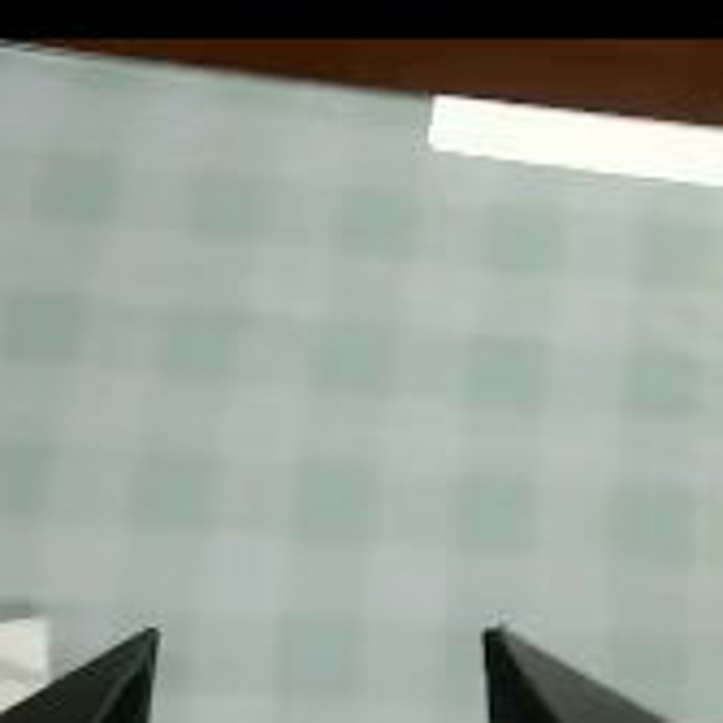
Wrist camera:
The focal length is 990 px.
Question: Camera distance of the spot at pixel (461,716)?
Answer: 46.0 cm

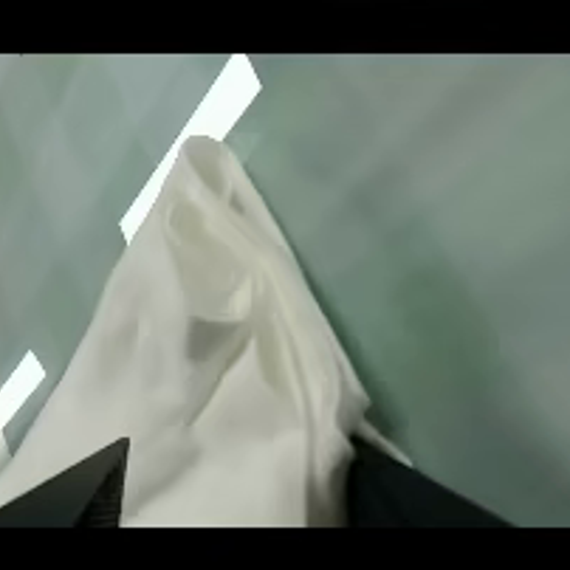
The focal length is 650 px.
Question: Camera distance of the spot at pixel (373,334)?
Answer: 15.7 cm

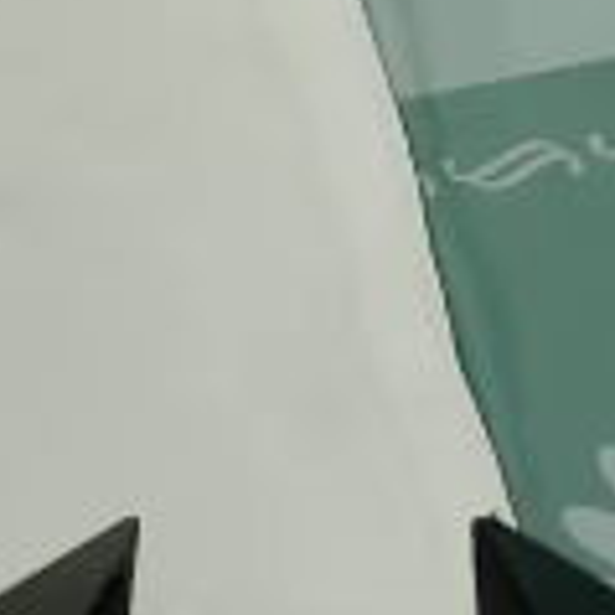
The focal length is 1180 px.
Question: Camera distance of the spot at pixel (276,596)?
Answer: 36.1 cm

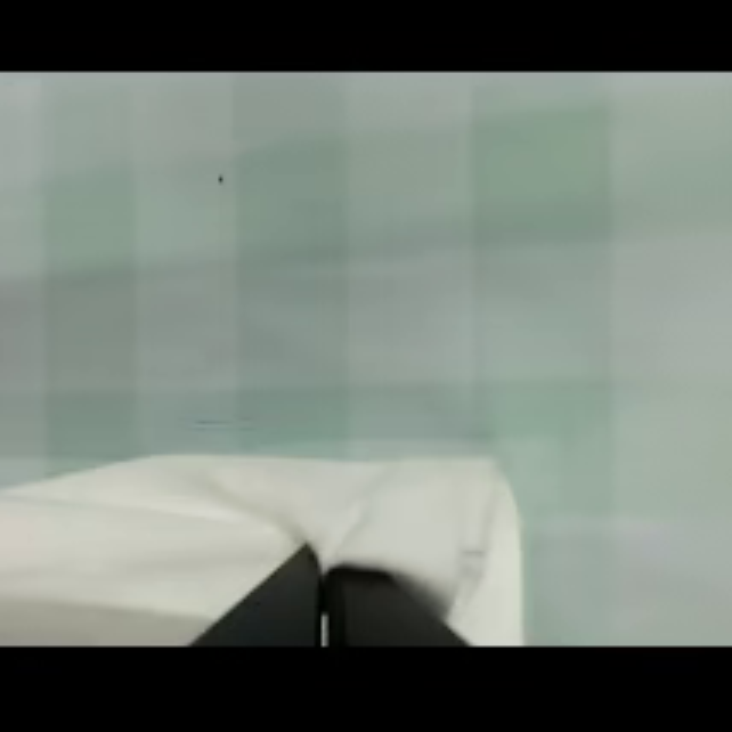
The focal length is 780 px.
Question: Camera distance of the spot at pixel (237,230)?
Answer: 26.5 cm

